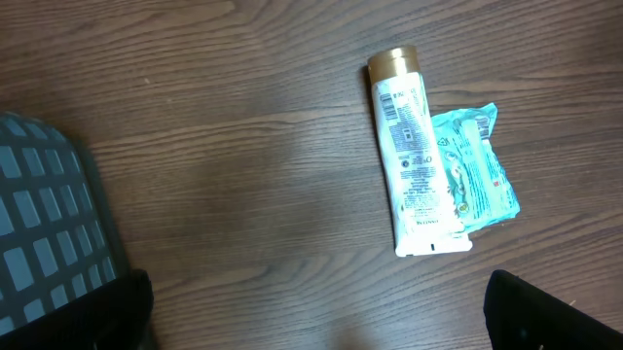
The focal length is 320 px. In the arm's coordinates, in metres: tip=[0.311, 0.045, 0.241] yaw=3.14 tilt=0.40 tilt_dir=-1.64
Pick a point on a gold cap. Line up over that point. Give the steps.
Gold cap: pixel (394, 64)
Where the gripper would land: (305, 193)
Error right in the picture ≈ 0.082 m
Error up in the picture ≈ 0.127 m
Picture right, in the arm's axes = (cos(yaw), sin(yaw)) = (cos(3.14), sin(3.14)) = (-1.000, 0.002)
Picture up, in the arm's axes = (-sin(yaw), cos(yaw)) = (-0.002, -1.000)
Move = error right × picture right + error up × picture up = 0.082 × (-1.000, 0.002) + 0.127 × (-0.002, -1.000) = (-0.082, -0.127) m
New position = tip + move = (0.311, 0.045) + (-0.082, -0.127) = (0.229, -0.082) m
Distance to move = √((-0.082)² + (-0.127)²) = 0.151 m
Lined up already (within 0.02 m)? 0.151 ≥ 0.02, so no
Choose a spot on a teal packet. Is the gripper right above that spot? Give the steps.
Teal packet: pixel (474, 169)
Where the gripper would land: (305, 193)
Error right in the picture ≈ 0.170 m
Error up in the picture ≈ 0.029 m
Picture right, in the arm's axes = (cos(yaw), sin(yaw)) = (cos(3.14), sin(3.14)) = (-1.000, 0.002)
Picture up, in the arm's axes = (-sin(yaw), cos(yaw)) = (-0.002, -1.000)
Move = error right × picture right + error up × picture up = 0.170 × (-1.000, 0.002) + 0.029 × (-0.002, -1.000) = (-0.170, -0.029) m
New position = tip + move = (0.311, 0.045) + (-0.170, -0.029) = (0.141, 0.016) m
Distance to move = √((-0.170)² + (-0.029)²) = 0.172 m
Lined up (within 0.02 m)? 0.172 ≥ 0.02, so no
